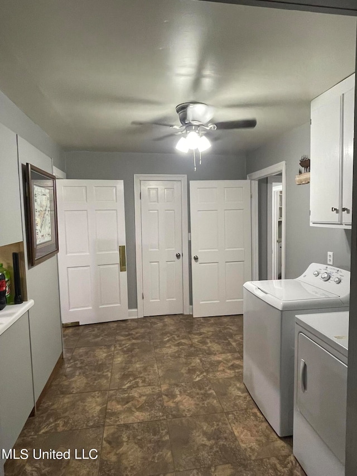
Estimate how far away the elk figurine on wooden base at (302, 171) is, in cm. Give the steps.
Opposite edges: (303, 155), (303, 184)
Actual size ≈ 27.8 cm
Apparent size = 184 - 155 = 29 px
Focal length ≈ 300 px
Distance = focal length × actual size / apparent size = 300 × 27.8 / 29 = 287.6 cm
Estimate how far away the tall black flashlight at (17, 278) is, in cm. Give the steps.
Opposite edges: (16, 252), (18, 304)
Actual size ≈ 36.9 cm
Apparent size = √((18 - 16)² + (304 - 252)²) = 52 px
Distance = focal length × actual size / apparent size = 300 × 36.9 / 52 = 212.9 cm
